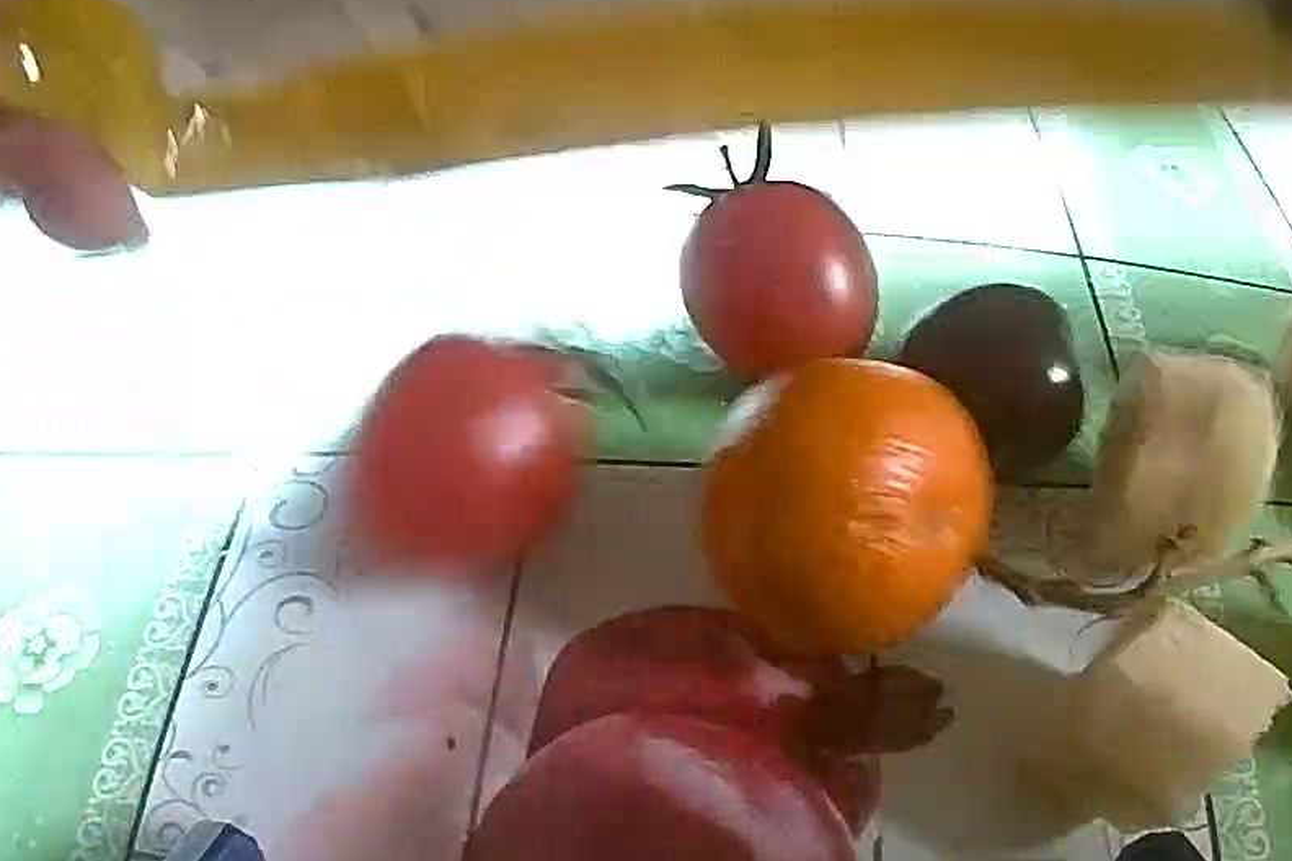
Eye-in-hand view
the red tomato near column 470, row 444 how wide
(Unit: centimeters) A rough figure will do. Say it as you would aloud. Three centimetres
